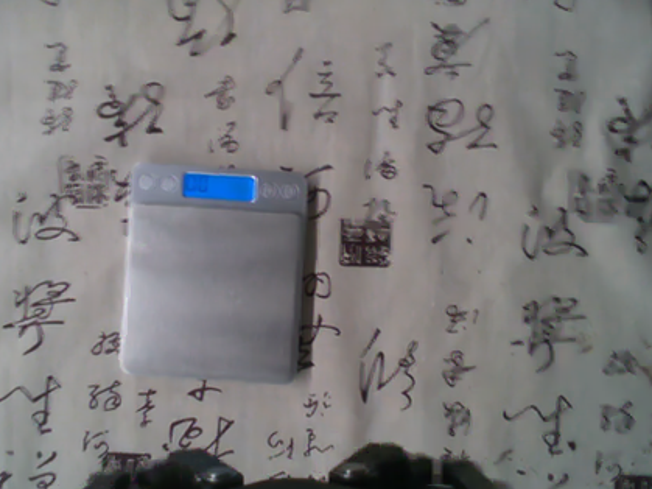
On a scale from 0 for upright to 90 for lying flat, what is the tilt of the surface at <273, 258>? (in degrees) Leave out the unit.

88

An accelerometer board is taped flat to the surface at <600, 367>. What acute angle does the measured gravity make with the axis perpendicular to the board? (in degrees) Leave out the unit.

0

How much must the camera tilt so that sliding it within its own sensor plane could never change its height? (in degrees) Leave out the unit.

2

